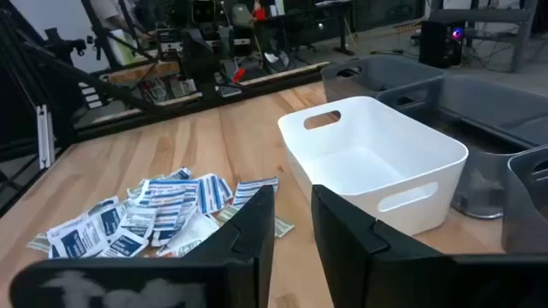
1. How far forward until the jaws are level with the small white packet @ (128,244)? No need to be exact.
Something like 6 in.
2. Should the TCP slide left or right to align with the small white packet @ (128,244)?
Left, I think.
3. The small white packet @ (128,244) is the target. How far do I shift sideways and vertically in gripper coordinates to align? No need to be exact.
You'd move 7 in to the left and 6 in down.
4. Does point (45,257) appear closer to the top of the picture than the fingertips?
No.
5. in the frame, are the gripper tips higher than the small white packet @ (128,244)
Yes.
